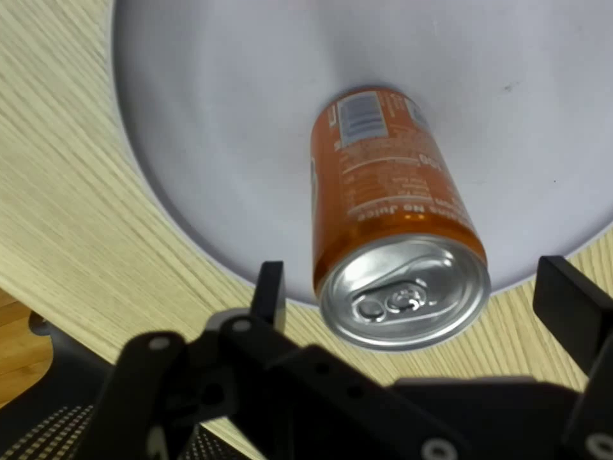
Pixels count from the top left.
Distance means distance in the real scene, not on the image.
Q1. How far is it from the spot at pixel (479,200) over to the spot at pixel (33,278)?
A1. Approximately 26.0 cm

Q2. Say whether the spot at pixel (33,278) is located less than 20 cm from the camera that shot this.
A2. No

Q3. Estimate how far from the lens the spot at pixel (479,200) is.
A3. Approximately 25.2 cm

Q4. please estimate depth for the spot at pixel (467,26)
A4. Approximately 19.7 cm

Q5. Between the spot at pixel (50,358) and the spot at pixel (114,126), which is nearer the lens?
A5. The spot at pixel (114,126)

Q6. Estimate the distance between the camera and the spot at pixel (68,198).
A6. Approximately 24.7 cm

